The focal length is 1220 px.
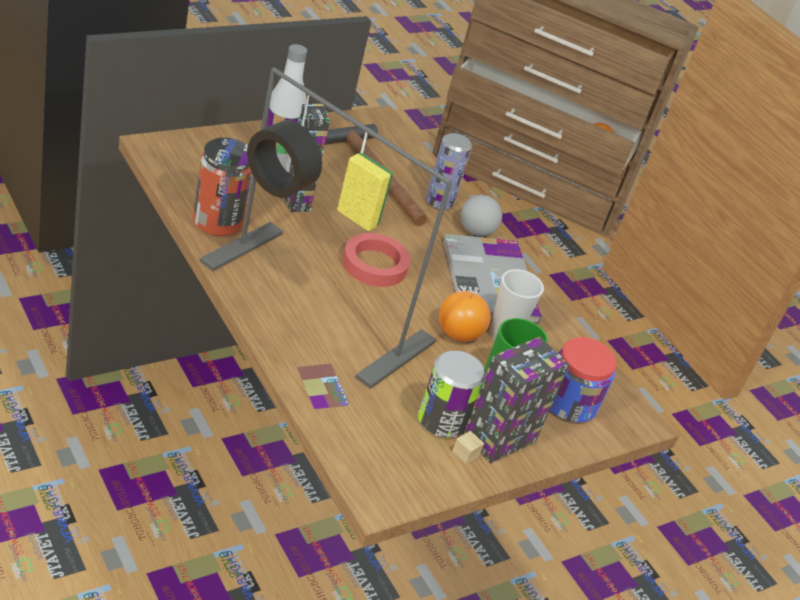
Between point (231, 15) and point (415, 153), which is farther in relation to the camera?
point (231, 15)

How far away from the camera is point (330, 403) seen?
68.61 inches

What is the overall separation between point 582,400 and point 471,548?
2.863 ft

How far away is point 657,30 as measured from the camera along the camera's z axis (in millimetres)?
3198

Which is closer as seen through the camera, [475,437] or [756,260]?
[475,437]

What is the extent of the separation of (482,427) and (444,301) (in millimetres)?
257

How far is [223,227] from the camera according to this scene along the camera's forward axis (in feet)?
6.420

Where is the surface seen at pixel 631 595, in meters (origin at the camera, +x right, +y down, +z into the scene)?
(0.489, 0.624, 2.568)

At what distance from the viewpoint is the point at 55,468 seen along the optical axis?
8.157 feet

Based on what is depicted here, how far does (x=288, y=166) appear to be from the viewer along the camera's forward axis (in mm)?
2146

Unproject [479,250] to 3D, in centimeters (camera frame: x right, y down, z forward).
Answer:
(13.6, -8.4, 207.5)

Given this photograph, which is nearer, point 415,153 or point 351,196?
point 351,196

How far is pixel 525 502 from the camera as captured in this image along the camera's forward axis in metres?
2.701

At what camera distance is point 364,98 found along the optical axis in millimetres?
3850

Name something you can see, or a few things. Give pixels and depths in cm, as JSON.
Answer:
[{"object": "can", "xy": [451, 394], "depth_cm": 168.2}, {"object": "sponge", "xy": [364, 191], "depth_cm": 170.3}]

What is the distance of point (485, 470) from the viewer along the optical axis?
1712mm

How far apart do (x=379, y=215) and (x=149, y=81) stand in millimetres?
737

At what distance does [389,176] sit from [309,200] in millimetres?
399
